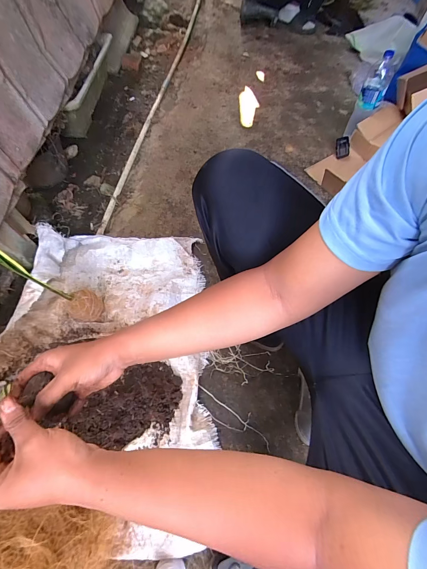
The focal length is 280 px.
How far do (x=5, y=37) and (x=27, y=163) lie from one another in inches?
10.66

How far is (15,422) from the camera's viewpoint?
298mm

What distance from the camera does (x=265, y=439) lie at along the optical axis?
2.172 feet

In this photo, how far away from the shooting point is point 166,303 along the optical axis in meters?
0.790

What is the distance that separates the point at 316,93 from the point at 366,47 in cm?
32.1

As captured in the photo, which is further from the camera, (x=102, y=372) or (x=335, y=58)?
(x=335, y=58)

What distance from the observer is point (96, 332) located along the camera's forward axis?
0.774 m

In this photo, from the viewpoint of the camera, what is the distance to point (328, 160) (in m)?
1.052

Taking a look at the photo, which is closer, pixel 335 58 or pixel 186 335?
pixel 186 335

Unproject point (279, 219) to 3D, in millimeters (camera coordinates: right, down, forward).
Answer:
(99, -98, 420)

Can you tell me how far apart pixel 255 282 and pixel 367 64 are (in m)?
1.474

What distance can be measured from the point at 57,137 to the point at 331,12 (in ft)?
5.104

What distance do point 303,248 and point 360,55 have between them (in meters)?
1.485

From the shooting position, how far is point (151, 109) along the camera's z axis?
1200mm

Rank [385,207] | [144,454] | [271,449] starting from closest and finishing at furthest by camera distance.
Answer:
[385,207]
[144,454]
[271,449]

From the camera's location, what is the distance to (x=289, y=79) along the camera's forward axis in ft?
4.250

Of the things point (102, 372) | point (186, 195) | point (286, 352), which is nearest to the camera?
point (102, 372)

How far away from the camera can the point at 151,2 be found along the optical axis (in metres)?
1.496

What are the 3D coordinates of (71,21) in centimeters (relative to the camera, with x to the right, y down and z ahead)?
(-43.9, -81.6, 86.0)

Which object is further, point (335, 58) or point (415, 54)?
point (335, 58)

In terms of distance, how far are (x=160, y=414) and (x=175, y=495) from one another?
0.410 metres

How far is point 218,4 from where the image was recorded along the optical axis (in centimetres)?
162.9

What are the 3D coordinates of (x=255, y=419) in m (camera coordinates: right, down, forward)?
(0.104, 0.330, 0.682)
